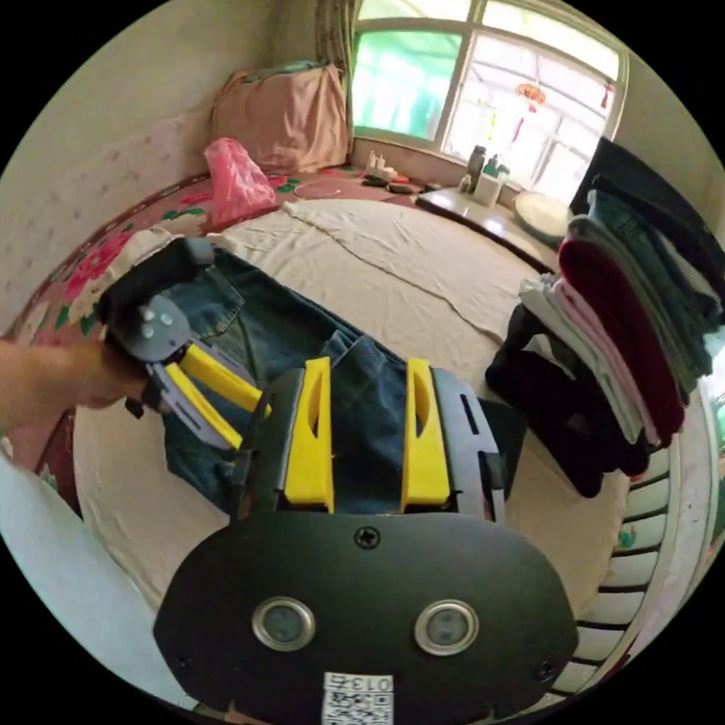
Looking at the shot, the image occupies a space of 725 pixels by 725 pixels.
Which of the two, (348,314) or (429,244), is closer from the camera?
(348,314)

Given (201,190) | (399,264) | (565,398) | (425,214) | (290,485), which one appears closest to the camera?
(290,485)

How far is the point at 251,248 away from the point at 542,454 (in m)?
0.79

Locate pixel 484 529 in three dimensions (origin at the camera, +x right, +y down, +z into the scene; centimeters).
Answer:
(3.1, 4.2, 4.4)

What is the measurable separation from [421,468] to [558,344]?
1.088 feet

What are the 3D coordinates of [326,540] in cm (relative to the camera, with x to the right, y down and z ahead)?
(-0.8, 4.1, 4.4)

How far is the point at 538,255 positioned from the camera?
2.429 ft

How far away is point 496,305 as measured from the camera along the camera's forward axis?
512 mm

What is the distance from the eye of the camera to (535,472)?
0.990ft

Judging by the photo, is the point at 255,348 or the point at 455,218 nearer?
the point at 255,348

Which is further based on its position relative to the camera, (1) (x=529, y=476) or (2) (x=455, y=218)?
(2) (x=455, y=218)

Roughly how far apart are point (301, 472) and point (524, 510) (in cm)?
40.0

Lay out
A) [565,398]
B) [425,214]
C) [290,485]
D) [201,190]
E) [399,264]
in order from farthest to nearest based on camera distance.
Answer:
[201,190] > [425,214] > [399,264] > [565,398] > [290,485]

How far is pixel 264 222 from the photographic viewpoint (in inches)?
23.38

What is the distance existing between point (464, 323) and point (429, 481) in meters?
0.46

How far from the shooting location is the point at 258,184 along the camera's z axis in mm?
763

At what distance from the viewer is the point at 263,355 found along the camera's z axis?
339 mm

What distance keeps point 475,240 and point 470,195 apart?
634 millimetres

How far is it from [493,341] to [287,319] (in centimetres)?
41.4

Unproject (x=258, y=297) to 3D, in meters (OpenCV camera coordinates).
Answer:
(-0.196, -0.123, 0.399)

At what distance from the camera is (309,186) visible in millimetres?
1068

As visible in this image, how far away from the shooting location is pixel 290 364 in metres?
0.34

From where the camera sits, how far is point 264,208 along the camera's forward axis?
792mm
